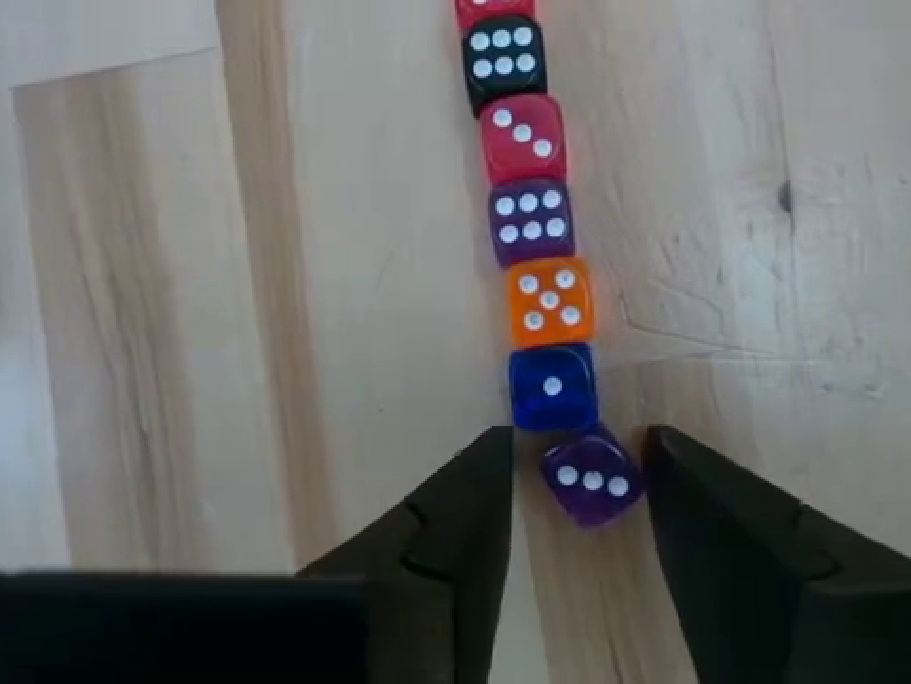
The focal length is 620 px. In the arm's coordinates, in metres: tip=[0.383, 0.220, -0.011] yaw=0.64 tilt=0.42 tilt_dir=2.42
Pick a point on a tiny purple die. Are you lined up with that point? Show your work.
Tiny purple die: at (591, 481)
Going straight down, the gripper lands at: (584, 448)
Offset right in the image ≈ 0.001 m
Offset up in the image ≈ -0.005 m
Image right, in the arm's axes = (cos(yaw), sin(yaw)) = (cos(0.64), sin(0.64)) = (0.802, 0.597)
Image up, in the arm's axes = (-sin(yaw), cos(yaw)) = (-0.597, 0.802)
Move = offset right × image right + offset up × image up = 0.001 × (0.802, 0.597) + (-0.005) × (-0.597, 0.802) = (0.004, -0.003) m
Target = tip + move = (0.383, 0.220) + (0.004, -0.003) = (0.387, 0.217) m
Length of the move = √(0.004² + (-0.003)²) = 0.005 m
Lined up (within 0.02 m)? 0.005 < 0.02, so yes
